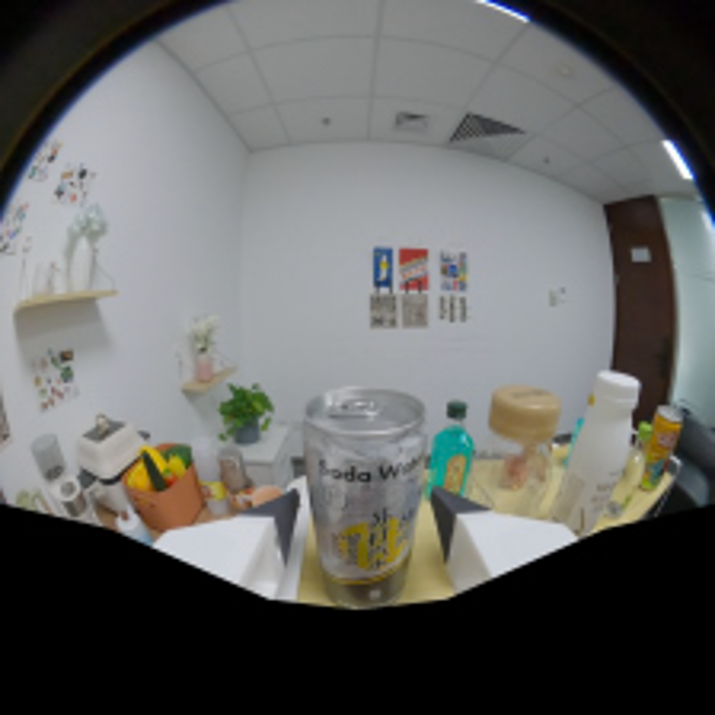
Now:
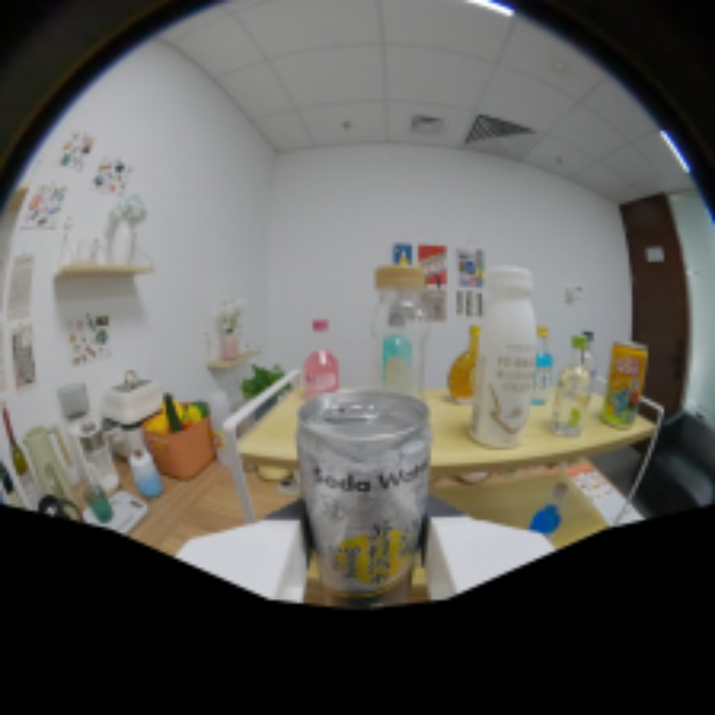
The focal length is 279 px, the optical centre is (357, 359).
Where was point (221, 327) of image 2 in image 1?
[194, 346]
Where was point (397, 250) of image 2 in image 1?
[377, 254]
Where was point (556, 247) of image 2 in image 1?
[541, 248]
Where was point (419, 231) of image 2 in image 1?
[401, 233]
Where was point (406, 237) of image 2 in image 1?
[387, 240]
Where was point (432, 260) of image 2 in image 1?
[414, 263]
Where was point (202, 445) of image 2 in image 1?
[190, 496]
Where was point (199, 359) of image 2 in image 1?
[172, 383]
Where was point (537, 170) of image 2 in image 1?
[522, 170]
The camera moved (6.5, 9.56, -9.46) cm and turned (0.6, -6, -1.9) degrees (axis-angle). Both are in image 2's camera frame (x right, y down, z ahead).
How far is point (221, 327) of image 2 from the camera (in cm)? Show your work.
Match in image 1: (194, 346)
Lens distortion: too large to triangulate
Estimated depth ~ 140.6 cm
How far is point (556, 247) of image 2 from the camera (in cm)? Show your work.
Match in image 1: (541, 248)
Lens distortion: too large to triangulate
Estimated depth ~ 175.4 cm
